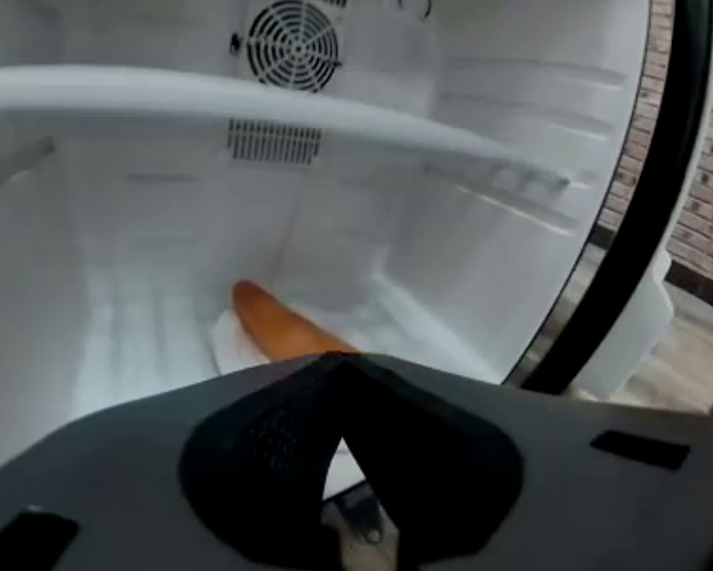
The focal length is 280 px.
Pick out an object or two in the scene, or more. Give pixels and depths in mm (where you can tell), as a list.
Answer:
- plate (232, 343): 253 mm
- shelf rail (202, 95)

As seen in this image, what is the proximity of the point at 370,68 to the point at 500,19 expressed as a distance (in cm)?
14.3

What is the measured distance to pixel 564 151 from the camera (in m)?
0.189

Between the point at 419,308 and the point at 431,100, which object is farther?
the point at 419,308

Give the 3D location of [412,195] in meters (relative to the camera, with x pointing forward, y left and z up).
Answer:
(0.330, -0.069, 0.108)

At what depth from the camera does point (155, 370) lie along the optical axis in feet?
0.674

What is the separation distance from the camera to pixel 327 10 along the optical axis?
0.549 ft

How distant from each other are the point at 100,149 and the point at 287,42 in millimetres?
173

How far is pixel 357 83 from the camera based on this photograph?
0.225 meters

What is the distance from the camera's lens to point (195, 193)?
8.44 inches

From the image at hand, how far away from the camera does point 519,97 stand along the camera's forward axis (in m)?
0.202

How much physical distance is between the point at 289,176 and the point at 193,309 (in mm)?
164

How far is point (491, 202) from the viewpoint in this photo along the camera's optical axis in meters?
0.256

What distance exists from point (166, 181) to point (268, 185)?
92 mm

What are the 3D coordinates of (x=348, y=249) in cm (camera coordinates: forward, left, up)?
(34.4, 1.0, 4.3)

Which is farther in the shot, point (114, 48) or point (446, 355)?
point (446, 355)

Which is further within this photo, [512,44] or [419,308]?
[419,308]

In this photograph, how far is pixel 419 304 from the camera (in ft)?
1.137
